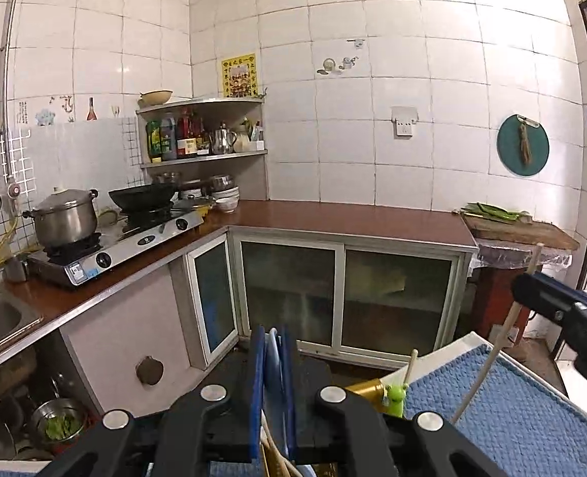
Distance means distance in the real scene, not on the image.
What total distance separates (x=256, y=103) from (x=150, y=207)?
0.962 meters

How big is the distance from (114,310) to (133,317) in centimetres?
10.6

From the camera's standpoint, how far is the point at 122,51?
52.01 inches

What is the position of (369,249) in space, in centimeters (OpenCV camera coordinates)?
(30.8, 4.2, 124.5)

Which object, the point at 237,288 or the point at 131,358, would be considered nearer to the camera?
the point at 131,358

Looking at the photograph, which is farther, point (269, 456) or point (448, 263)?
point (448, 263)

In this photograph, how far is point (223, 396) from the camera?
0.074 m

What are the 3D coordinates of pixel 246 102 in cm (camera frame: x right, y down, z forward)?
(-26.8, -81.8, 174.8)

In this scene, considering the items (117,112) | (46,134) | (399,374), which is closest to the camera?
(399,374)

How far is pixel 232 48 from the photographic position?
5.752ft

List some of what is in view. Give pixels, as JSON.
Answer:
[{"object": "blue mat", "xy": [521, 420]}]

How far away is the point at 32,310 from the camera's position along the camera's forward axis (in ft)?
2.154

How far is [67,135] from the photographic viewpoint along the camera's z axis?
3.699ft

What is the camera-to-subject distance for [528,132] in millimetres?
1285

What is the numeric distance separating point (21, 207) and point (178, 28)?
1558 mm

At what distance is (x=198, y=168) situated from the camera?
2.029 meters

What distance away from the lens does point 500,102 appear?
1317 millimetres

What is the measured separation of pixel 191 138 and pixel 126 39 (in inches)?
29.30
